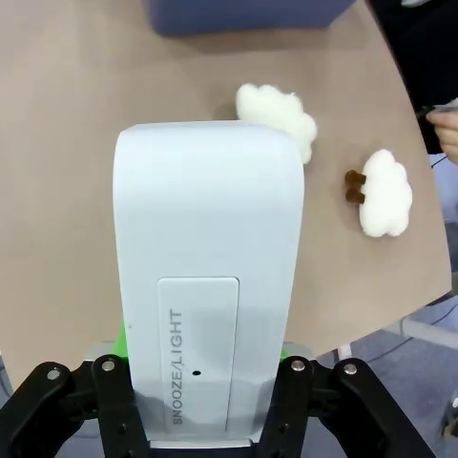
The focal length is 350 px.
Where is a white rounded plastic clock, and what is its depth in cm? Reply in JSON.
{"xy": [205, 239], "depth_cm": 7.9}
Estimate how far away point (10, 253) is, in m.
0.339
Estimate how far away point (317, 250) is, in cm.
37.1
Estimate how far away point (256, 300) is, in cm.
8.5
